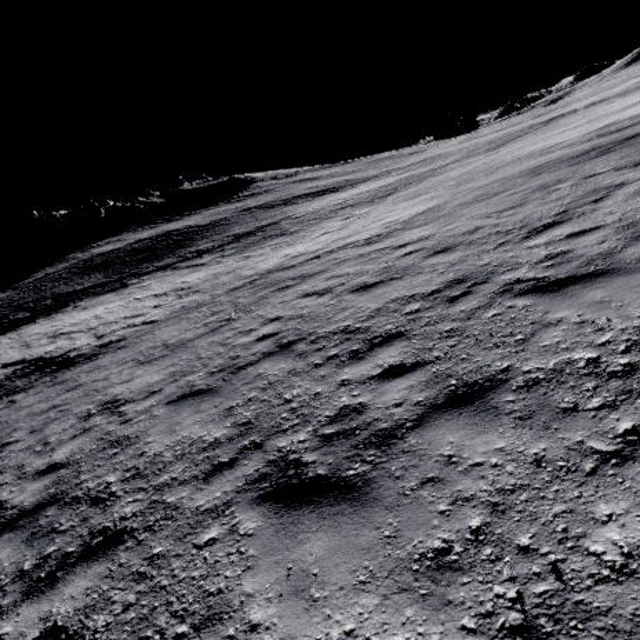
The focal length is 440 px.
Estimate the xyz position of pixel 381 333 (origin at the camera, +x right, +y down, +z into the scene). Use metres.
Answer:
(0.92, 0.22, 6.50)

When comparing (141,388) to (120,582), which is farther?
(141,388)

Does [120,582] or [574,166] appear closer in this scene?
[120,582]

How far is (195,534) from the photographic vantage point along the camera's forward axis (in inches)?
158

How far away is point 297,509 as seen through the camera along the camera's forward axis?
3707mm

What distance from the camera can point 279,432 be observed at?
5065 mm

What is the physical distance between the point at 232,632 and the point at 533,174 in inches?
581

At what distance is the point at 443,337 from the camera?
217 inches

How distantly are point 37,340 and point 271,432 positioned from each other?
21.8 metres

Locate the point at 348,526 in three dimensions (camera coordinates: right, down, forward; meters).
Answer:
(0.22, 1.60, 3.27)

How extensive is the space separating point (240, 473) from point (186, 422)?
2.16 metres

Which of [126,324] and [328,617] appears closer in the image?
[328,617]

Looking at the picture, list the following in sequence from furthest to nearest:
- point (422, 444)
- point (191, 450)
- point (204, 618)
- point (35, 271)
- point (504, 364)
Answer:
point (35, 271), point (191, 450), point (504, 364), point (422, 444), point (204, 618)

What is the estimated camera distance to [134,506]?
195 inches

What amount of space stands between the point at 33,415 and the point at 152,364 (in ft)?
10.2

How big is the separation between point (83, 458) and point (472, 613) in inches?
257

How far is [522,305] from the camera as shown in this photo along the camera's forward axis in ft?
17.7

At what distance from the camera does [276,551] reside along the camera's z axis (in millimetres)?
3367

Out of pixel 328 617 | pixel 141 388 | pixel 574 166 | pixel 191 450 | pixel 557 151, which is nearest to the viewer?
pixel 328 617

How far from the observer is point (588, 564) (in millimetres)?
2223

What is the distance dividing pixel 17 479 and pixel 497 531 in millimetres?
7806

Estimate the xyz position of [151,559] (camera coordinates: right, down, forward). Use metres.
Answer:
(-1.53, 2.20, 3.97)

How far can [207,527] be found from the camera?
13.2 ft
